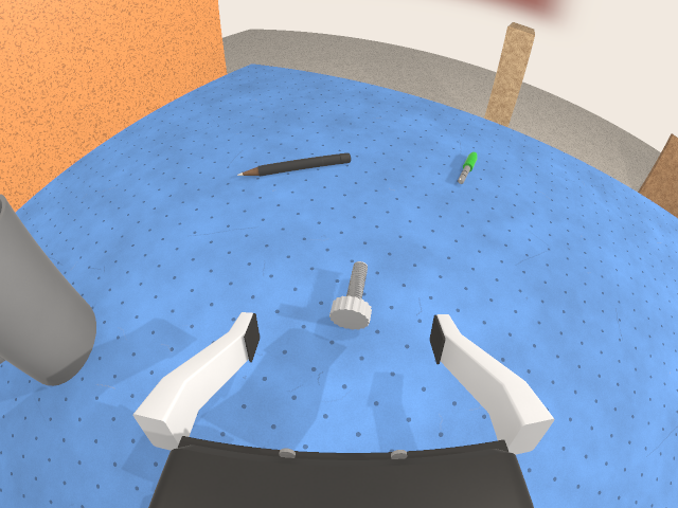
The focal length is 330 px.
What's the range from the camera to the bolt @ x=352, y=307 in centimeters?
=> Around 18.1 cm.
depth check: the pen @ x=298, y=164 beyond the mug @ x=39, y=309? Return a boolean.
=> True
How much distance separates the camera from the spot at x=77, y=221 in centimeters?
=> Around 25.6 cm.
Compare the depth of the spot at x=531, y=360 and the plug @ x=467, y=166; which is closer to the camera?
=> The spot at x=531, y=360.
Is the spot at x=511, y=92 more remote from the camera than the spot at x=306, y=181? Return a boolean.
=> True
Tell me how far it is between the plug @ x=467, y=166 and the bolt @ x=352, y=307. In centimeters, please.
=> Around 21.1 cm.
